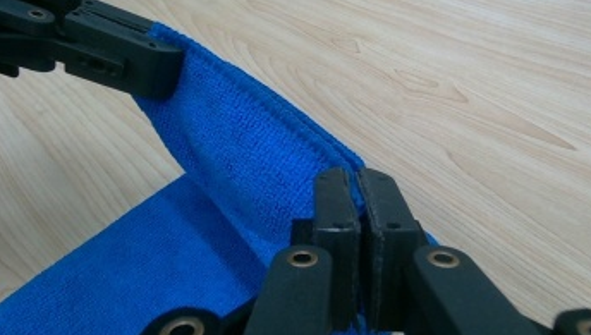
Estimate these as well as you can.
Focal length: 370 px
which one closer to camera, the cloth located at (x=237, y=155) or the surface at (x=339, y=201)?
surface at (x=339, y=201)
depth from camera for the surface at (x=483, y=229)
(in millimeters)
190
is the surface at (x=47, y=18) closer than 70mm to the camera
no
Which is nearer to us in this shot, the surface at (x=526, y=212) or the surface at (x=33, y=167)?
surface at (x=526, y=212)
Determine whether the surface at (x=35, y=274) is positioned farther from the camera than the surface at (x=316, y=246).
yes
How distant is the cloth located at (x=237, y=155) from the surface at (x=339, y=201)? (in millimeters)
70
What's the 3D distance the surface at (x=483, y=229) to the surface at (x=47, y=18)? (in millimeters)
210
How far is it from the surface at (x=33, y=167) over to the surface at (x=316, y=246)? (in millimeters)
273
